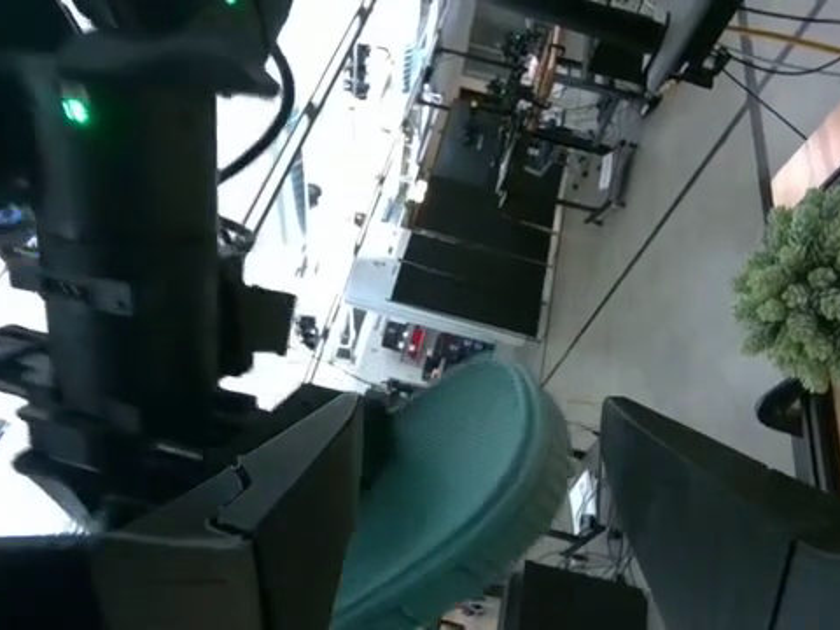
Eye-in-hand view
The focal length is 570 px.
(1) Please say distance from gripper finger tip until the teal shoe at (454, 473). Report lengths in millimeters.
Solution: That's about 71 mm.
